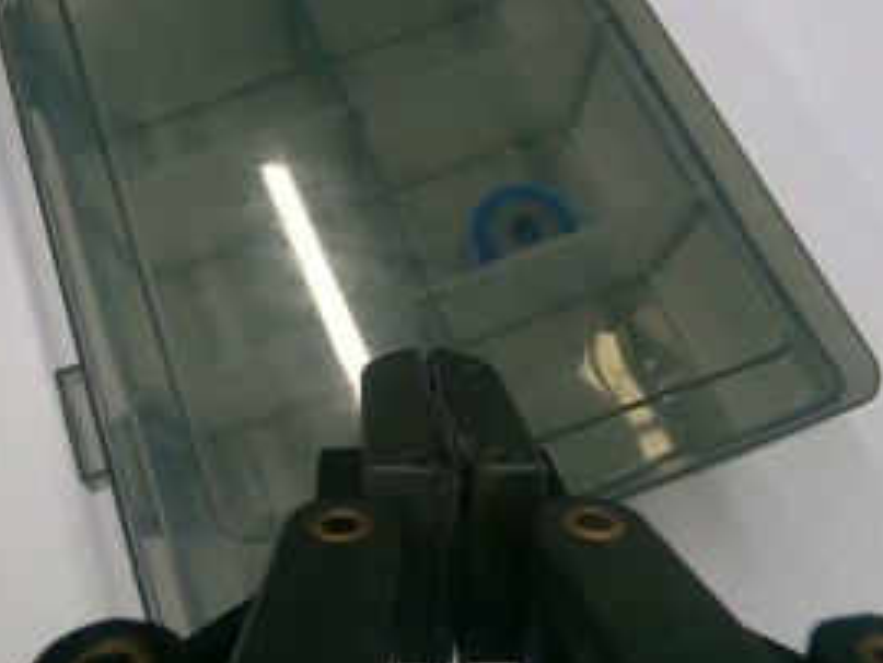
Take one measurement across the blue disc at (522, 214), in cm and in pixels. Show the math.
Physical size ≈ 2.7 cm
Edges: (469, 235), (564, 199)
Size in pixels = √((564 - 469)² + (235 - 199)²) = 102 px
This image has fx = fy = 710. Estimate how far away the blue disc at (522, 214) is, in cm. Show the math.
Distance = focal length × physical size / size in pixels = 710 × 2.7 / 102 = 18.8 cm
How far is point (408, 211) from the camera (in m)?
0.19
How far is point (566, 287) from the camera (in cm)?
16.9
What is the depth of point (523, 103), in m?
0.18
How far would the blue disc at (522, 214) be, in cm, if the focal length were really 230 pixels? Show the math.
Distance = focal length × physical size / size in pixels = 230 × 2.7 / 102 = 6.1 cm
